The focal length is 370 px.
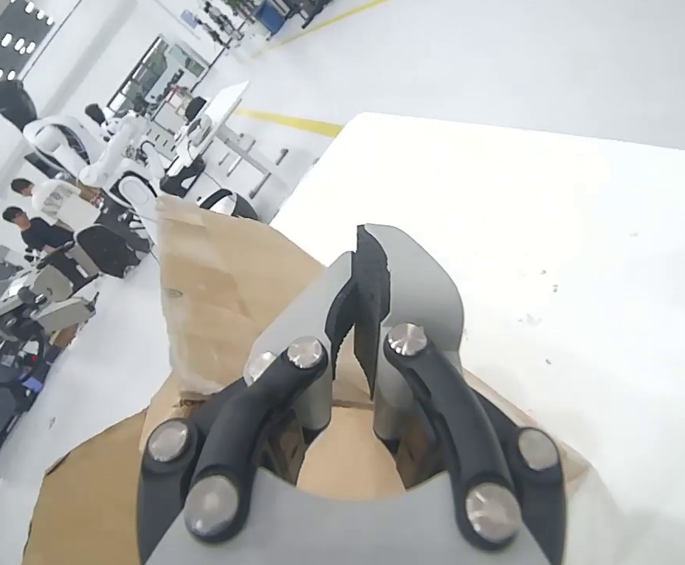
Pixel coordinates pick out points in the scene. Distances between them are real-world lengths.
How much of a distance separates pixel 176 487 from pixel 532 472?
0.206 feet

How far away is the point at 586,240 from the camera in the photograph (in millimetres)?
307

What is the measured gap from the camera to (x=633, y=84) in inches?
40.20

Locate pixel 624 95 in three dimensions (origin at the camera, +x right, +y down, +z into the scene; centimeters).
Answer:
(87.6, -57.9, 103.2)

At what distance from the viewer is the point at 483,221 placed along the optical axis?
402mm

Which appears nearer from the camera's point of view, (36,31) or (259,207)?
(259,207)

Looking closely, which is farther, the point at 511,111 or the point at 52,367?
the point at 52,367

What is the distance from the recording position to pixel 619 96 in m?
1.04

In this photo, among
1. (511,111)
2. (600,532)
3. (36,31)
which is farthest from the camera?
(36,31)

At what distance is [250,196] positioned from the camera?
2866mm

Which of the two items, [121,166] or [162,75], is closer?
[121,166]

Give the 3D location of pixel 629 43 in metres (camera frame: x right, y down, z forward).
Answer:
(0.966, -0.803, 1.089)

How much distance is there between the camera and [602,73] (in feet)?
3.68

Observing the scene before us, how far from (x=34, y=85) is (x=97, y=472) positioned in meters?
7.76

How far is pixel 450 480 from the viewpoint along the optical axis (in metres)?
0.06

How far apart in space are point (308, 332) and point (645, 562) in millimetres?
259

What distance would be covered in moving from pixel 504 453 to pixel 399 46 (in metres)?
2.85

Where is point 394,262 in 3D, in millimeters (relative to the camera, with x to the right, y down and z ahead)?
(14, -5, 102)

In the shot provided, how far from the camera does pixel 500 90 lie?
1457 millimetres

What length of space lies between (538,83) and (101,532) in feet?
5.52

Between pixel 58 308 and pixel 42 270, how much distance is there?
0.304ft

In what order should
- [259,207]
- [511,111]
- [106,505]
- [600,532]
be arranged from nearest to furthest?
[600,532]
[106,505]
[511,111]
[259,207]

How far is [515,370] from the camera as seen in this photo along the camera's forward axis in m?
0.31
